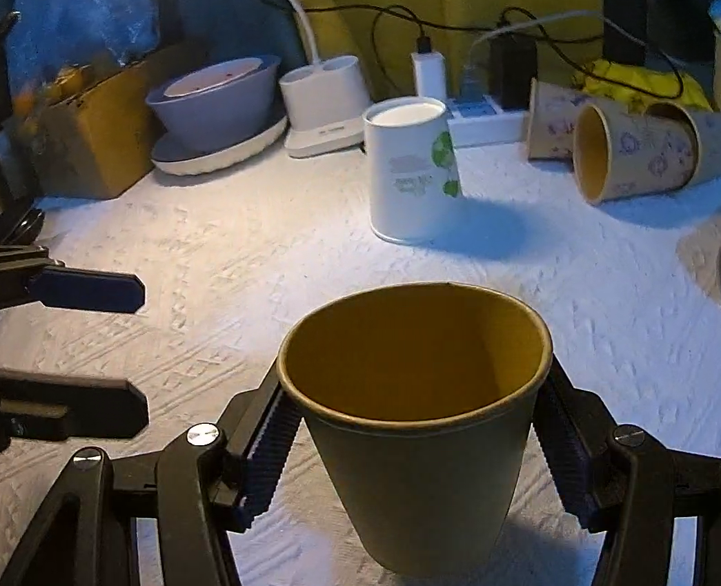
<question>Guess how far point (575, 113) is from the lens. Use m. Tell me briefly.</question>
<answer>In camera coordinates, point (575, 113) has a depth of 0.28 meters.</answer>
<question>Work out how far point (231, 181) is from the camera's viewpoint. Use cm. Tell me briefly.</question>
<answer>Along the camera's viewing axis, point (231, 181) is 41 centimeters out.</answer>
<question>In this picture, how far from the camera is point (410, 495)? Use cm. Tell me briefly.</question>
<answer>The camera sees point (410, 495) at a depth of 9 centimeters.</answer>
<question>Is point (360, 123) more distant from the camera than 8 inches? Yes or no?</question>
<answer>Yes</answer>
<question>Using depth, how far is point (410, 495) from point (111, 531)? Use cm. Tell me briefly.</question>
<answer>Measured point to point, point (410, 495) and point (111, 531) are 6 centimeters apart.</answer>
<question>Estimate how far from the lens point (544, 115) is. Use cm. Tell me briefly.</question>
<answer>The distance from the camera to point (544, 115) is 29 centimeters.</answer>
